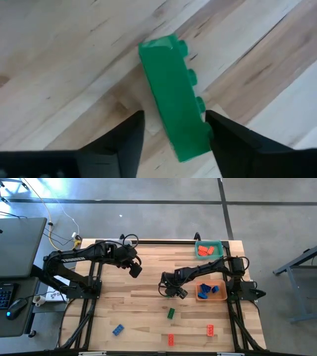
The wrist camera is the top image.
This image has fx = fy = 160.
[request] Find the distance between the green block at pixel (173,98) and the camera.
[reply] approx. 0.084 m
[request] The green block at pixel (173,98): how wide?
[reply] approx. 0.020 m
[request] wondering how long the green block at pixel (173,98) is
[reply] approx. 0.066 m
